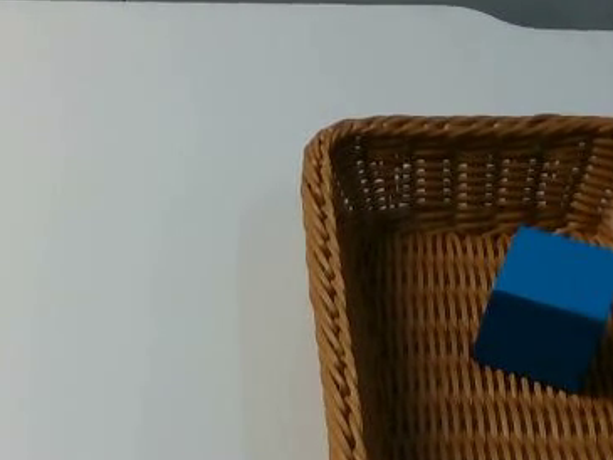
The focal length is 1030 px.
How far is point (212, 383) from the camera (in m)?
0.522
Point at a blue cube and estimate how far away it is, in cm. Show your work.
Location: (555, 289)
Edges: (527, 376), (570, 238)
Size in the image = √((570 - 527)² + (376 - 238)²) = 145 px
True size ≈ 6.8 cm
Distance from the camera = focal length · true size / size in the image = 1030 · 6.8 / 145 = 48.3 cm
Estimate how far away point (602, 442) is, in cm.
48.0
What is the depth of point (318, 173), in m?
0.532
